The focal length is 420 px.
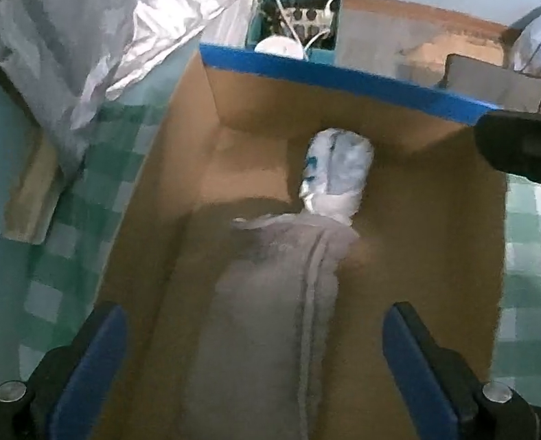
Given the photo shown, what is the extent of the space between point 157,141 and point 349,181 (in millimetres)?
139

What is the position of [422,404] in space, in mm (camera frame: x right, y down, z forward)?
(35, 42, 85)

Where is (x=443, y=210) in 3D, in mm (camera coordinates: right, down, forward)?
(145, -7, 334)

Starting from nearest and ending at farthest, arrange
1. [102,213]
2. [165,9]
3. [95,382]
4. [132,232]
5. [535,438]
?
[535,438]
[95,382]
[132,232]
[102,213]
[165,9]

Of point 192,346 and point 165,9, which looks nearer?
point 192,346

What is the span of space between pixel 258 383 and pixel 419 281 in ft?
0.490

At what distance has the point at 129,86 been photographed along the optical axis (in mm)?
408

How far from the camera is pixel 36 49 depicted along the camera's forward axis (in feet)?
0.890

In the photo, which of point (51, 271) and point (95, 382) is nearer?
point (95, 382)

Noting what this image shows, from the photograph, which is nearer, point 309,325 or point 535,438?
point 535,438

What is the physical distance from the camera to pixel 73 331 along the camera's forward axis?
0.314 m

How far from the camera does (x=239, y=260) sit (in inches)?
10.99

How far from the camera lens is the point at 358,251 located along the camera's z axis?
329 mm

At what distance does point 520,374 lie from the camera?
0.289 meters

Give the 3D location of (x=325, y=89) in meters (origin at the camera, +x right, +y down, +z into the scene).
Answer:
(0.039, -0.091, 0.284)

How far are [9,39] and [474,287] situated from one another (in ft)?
1.179

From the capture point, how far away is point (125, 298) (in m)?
0.253

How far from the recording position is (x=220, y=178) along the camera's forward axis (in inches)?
14.08

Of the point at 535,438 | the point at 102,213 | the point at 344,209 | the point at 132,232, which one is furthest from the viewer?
the point at 102,213

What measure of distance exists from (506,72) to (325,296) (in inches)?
35.46

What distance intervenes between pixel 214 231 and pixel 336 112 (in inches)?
5.36

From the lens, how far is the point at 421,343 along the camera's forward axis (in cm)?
9.4

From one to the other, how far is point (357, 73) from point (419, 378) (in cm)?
21.7
